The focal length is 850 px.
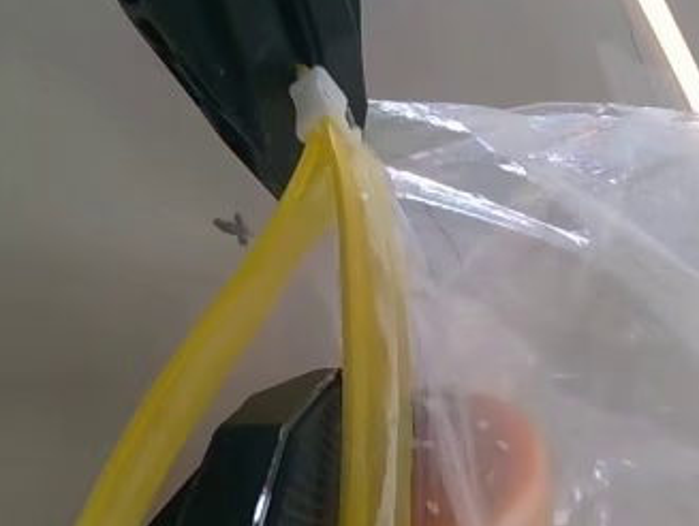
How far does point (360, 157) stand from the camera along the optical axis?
0.115 m

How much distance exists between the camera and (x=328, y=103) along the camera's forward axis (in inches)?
4.69

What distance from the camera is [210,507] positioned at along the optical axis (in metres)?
0.069

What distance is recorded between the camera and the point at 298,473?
0.244 feet

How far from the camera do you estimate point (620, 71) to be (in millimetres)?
341

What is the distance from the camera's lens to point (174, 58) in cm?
11.4

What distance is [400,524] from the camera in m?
0.090

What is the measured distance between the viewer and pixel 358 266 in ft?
0.334

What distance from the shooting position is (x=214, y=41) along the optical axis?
11.3 cm
